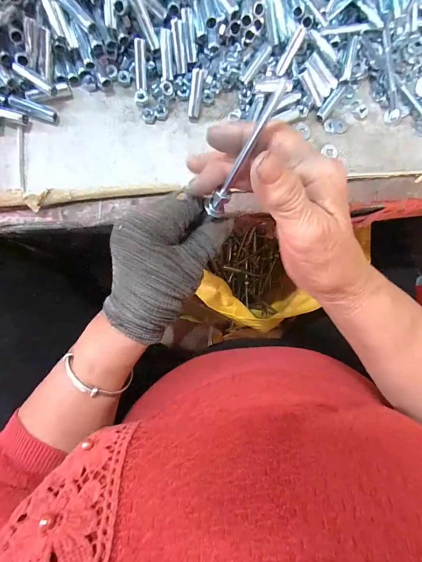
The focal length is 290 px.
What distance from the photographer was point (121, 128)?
1.018ft

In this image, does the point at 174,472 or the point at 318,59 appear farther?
the point at 318,59

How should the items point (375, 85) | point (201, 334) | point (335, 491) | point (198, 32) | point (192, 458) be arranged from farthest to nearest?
1. point (201, 334)
2. point (375, 85)
3. point (198, 32)
4. point (192, 458)
5. point (335, 491)

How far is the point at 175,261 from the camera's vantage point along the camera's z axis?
0.714 ft

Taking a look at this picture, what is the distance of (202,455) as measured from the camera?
19.3 centimetres

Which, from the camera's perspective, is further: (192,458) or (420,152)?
(420,152)

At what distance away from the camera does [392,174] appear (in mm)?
324

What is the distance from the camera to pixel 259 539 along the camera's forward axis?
148 millimetres

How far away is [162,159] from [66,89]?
0.120 m

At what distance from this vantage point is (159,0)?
285mm

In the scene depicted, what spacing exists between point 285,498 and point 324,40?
1.312 feet

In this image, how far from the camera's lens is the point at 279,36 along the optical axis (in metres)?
0.295

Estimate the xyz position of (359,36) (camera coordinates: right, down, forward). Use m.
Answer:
(0.154, -0.255, 0.306)

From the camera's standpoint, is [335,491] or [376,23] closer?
[335,491]

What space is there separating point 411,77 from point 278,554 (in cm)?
43.6

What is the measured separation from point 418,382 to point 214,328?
274 mm

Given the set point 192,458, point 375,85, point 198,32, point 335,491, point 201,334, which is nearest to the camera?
point 335,491

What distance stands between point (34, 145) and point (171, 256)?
21.0 centimetres

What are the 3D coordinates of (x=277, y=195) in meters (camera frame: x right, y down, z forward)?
(0.038, -0.049, 0.168)

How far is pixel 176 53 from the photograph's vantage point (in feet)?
0.958

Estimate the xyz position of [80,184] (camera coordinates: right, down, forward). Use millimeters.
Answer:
(-131, -98, 297)

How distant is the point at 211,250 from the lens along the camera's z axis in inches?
9.31

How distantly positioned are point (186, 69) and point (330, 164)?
21.1 centimetres
